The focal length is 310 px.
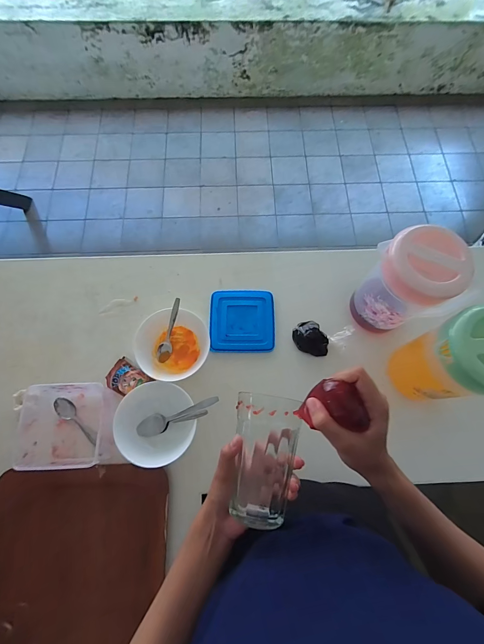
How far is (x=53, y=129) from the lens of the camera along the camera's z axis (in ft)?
5.93

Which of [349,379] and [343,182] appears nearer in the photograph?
[349,379]

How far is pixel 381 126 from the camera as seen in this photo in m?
1.84

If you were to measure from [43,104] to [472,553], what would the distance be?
8.606 feet

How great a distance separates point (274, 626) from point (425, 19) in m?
2.43

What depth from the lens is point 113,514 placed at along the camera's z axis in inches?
21.03

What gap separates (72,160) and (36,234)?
46.8 cm

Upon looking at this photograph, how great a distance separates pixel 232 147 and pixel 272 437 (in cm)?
177.3

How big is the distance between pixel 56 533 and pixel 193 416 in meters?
0.29

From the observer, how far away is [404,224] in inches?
64.21

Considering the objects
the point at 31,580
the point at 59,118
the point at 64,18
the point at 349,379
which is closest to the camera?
the point at 349,379

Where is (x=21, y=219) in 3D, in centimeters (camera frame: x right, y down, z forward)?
(-115.9, -53.9, 162.4)

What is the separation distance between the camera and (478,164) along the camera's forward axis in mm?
1809

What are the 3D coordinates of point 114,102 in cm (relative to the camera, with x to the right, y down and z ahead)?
(-77.8, -133.6, 187.7)

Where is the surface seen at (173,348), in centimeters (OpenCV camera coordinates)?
(-14.2, 5.5, 64.2)

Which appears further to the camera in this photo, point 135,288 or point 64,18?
point 64,18

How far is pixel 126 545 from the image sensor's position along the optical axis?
0.52 m

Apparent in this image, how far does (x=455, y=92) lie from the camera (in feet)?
6.45

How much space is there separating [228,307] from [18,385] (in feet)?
1.45

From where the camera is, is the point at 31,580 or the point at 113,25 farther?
the point at 113,25

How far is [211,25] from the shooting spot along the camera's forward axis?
5.131 feet

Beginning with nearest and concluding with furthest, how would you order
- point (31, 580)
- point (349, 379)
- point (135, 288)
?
point (349, 379)
point (31, 580)
point (135, 288)

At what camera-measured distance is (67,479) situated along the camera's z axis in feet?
1.76
